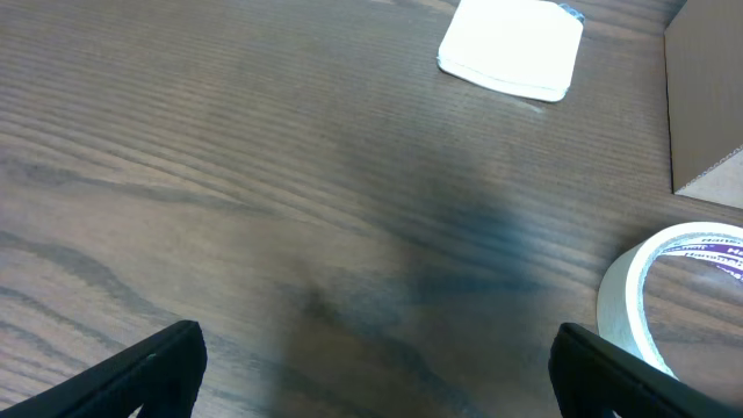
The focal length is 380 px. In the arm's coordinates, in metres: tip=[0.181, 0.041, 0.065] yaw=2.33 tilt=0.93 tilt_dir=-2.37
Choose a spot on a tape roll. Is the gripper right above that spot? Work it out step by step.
Tape roll: pixel (708, 242)
Spot straight below the gripper: (373, 368)
Gap right in the picture ≈ 0.152 m
Gap up in the picture ≈ 0.053 m
Picture right, in the arm's axes = (cos(yaw), sin(yaw)) = (cos(2.33), sin(2.33)) = (-0.688, 0.725)
Picture up, in the arm's axes = (-sin(yaw), cos(yaw)) = (-0.725, -0.688)
Move = gap right * picture right + gap up * picture up = 0.152 * (-0.688, 0.725) + 0.053 * (-0.725, -0.688) = (-0.143, 0.074) m
Goal = tip + move = (0.181, 0.041) + (-0.143, 0.074) = (0.038, 0.115) m
Distance to move = sqrt((-0.143)^2 + 0.074^2) = 0.161 m
Lined up (within 0.02 m)? 0.161 >= 0.02, so no
